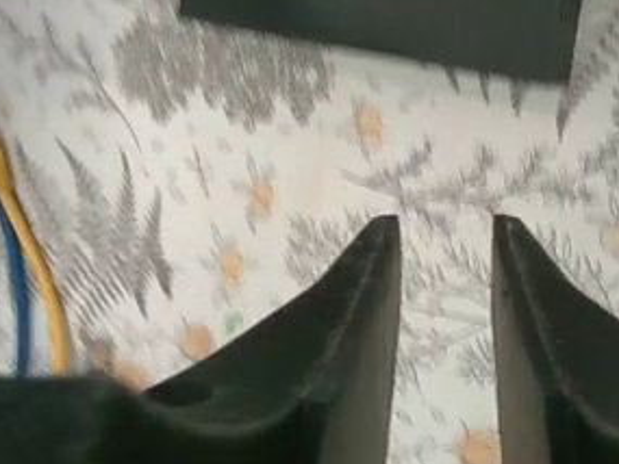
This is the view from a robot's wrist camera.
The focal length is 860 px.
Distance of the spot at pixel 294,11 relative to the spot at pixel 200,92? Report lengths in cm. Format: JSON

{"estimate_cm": 7.9}

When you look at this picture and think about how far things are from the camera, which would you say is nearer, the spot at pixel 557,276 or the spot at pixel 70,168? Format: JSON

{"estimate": "spot at pixel 557,276"}

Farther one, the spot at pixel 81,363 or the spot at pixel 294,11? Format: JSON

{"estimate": "spot at pixel 81,363"}

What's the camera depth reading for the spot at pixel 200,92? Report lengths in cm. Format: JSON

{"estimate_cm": 37.9}

